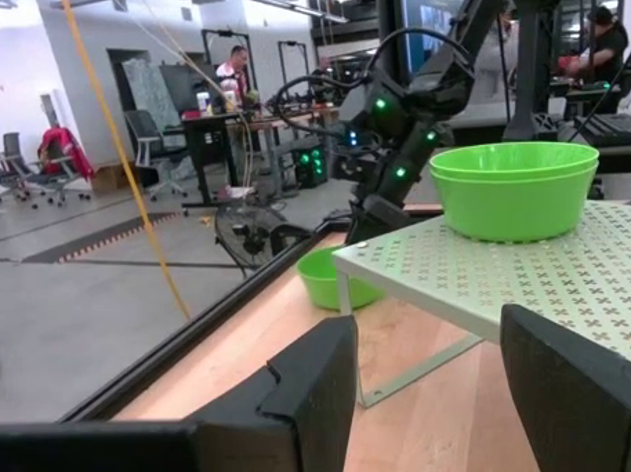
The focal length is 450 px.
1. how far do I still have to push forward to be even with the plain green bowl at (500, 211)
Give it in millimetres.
I'd say 182 millimetres.
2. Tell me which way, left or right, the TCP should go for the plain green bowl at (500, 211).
Right, I think.
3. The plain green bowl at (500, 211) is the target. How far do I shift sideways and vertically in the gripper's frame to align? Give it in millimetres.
It's 65 millimetres to the right and 24 millimetres down.
